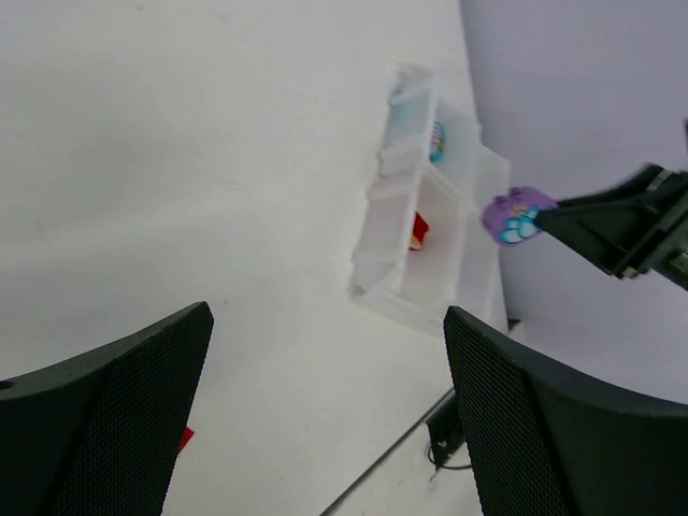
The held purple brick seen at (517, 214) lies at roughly 387 millimeters from the camera.
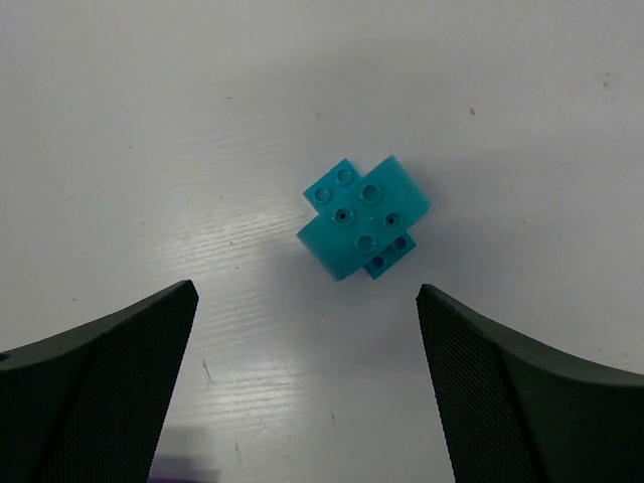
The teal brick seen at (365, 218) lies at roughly 181 millimeters from the camera.
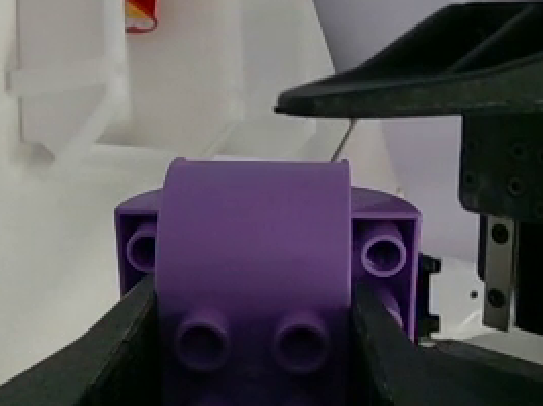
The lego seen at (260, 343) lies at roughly 127 millimeters from the camera.
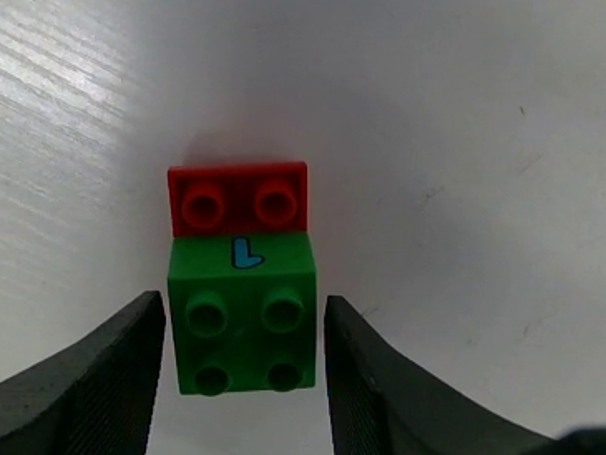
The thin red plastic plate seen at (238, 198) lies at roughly 148 millimeters from the camera.
